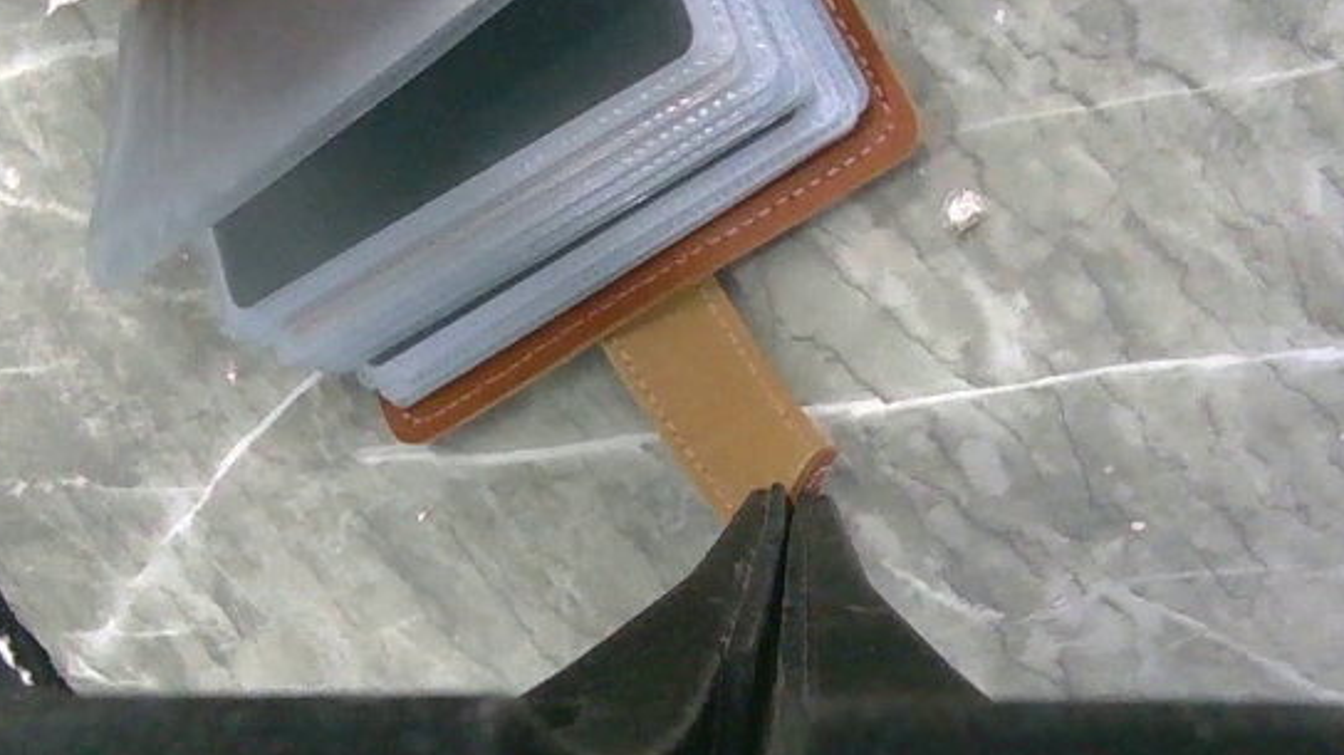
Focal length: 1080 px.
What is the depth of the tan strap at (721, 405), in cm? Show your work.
Real size: about 2.1 cm
Edges: (668, 442), (775, 369)
Size in the image = sqrt((775 - 668)^2 + (442 - 369)^2) = 130 px
Depth = focal length * real size / size in the image = 1080 * 2.1 / 130 = 17.4 cm
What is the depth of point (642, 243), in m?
0.156
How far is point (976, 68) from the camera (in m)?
0.155
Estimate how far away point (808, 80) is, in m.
0.139
